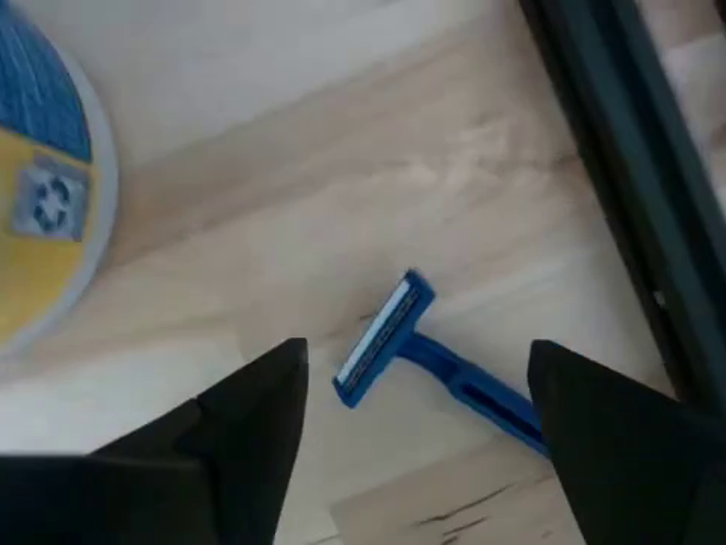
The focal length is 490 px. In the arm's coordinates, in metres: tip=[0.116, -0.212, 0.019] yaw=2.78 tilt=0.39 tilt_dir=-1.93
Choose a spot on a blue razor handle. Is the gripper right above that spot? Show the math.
Blue razor handle: at (478, 388)
Where the gripper would land: (410, 344)
Offset right in the image ≈ 0.020 m
Offset up in the image ≈ -0.013 m
Image right, in the arm's axes = (cos(yaw), sin(yaw)) = (cos(2.78), sin(2.78)) = (-0.935, 0.354)
Image up, in the arm's axes = (-sin(yaw), cos(yaw)) = (-0.354, -0.935)
Move = offset right · image right + offset up · image up = 0.020 · (-0.935, 0.354) + (-0.013) · (-0.354, -0.935) = (-0.014, 0.019) m
Target = tip + move = (0.116, -0.212) + (-0.014, 0.019) = (0.102, -0.193) m
Length of the move = √((-0.014)² + 0.019²) = 0.024 m
Lined up (within 0.02 m)? 0.024 ≥ 0.02, so no
